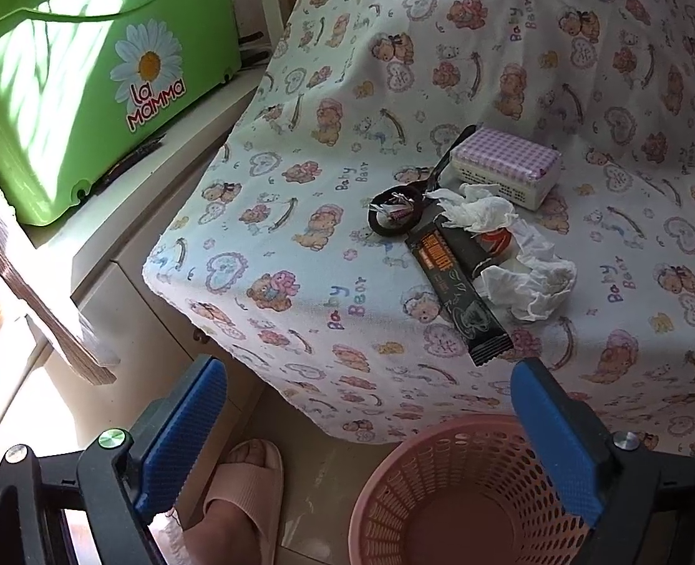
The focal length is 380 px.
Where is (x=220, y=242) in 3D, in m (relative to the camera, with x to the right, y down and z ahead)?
(-0.094, -0.029, 0.273)

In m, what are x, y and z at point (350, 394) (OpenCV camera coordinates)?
(0.003, 0.106, 0.352)

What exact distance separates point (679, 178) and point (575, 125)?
11.9cm

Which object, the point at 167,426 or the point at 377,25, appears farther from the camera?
the point at 377,25

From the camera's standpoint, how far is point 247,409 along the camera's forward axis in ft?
1.958

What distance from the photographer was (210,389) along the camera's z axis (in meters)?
0.099

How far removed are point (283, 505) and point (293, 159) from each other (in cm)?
49.3

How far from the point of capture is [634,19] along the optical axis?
19.9 cm

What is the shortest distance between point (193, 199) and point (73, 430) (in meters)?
0.256

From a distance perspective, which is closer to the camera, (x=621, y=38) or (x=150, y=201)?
(x=621, y=38)

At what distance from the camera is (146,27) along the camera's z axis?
308 mm

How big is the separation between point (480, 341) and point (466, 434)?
24.5 cm

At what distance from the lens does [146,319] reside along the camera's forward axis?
0.364m

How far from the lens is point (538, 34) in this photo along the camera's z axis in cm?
23.9

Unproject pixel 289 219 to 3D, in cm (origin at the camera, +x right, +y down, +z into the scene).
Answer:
(-4.4, -4.6, 28.0)

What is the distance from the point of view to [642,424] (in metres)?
0.268

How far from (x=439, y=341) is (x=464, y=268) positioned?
0.146 ft

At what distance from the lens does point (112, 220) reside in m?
0.304

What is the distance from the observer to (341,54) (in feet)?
1.077

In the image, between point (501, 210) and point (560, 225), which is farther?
point (560, 225)

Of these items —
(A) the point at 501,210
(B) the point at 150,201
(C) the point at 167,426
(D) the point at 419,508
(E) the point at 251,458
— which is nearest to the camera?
(C) the point at 167,426

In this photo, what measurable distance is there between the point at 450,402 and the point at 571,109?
10.96 inches

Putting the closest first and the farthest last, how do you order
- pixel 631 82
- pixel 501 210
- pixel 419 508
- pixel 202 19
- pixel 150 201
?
pixel 501 210
pixel 631 82
pixel 150 201
pixel 202 19
pixel 419 508
